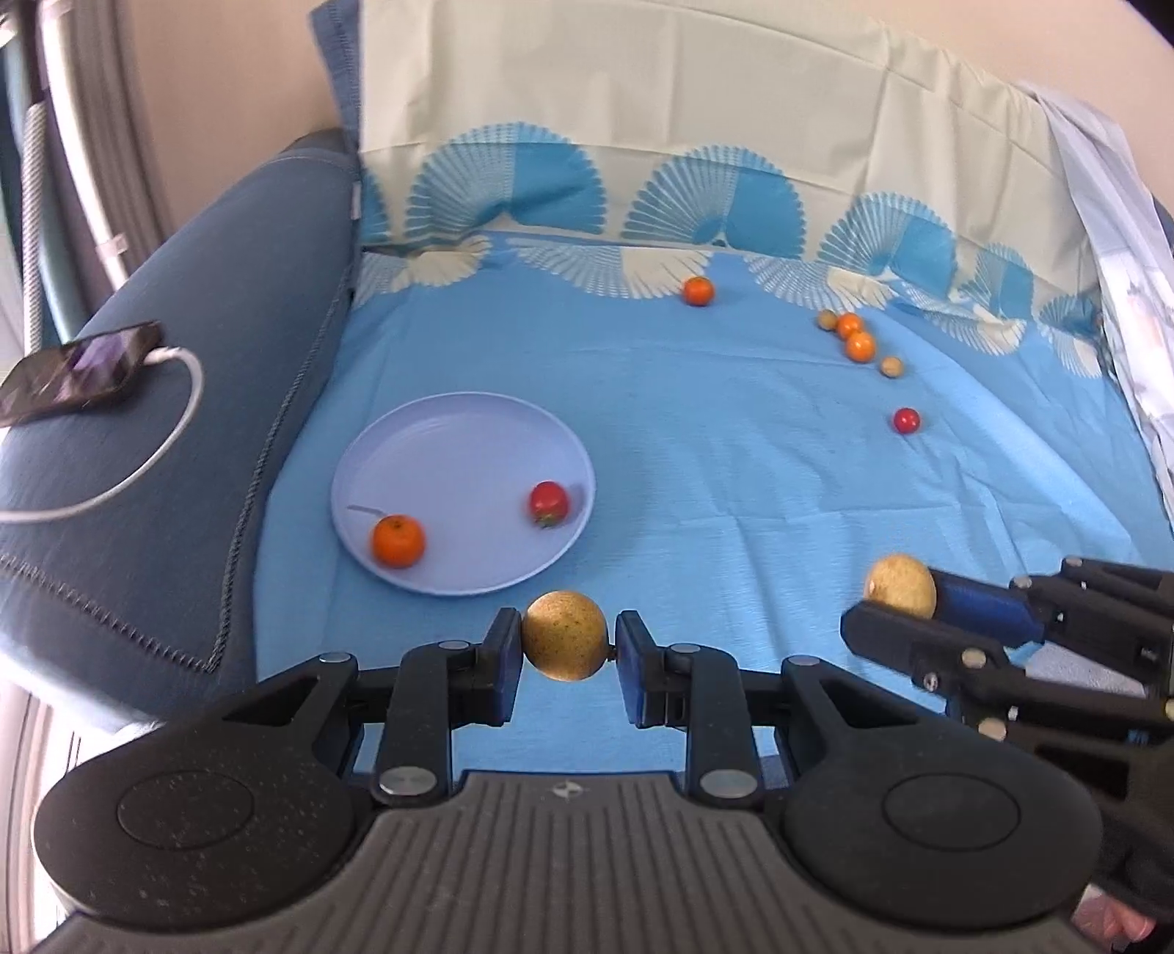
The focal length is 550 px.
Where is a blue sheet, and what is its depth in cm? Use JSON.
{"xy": [756, 475], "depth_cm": 46.3}
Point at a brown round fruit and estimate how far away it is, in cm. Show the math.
Location: (564, 627)
Opposite edges: (558, 591), (570, 681)
Apparent span = √((570 − 558)² + (681 − 591)²) = 91 px
True span ≈ 2.3 cm
Distance from the camera = focal length × true span / apparent span = 550 × 2.3 / 91 = 13.9 cm
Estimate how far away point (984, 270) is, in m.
0.69
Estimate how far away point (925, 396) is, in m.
0.56
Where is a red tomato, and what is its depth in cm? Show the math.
Location: (548, 498)
Opposite edges: (549, 481), (549, 526)
Apparent span = 526 − 481 = 45 px
True span ≈ 3.4 cm
Distance from the camera = focal length × true span / apparent span = 550 × 3.4 / 45 = 41.6 cm
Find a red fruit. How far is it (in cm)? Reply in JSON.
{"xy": [907, 419], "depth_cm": 50.9}
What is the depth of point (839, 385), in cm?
55.7
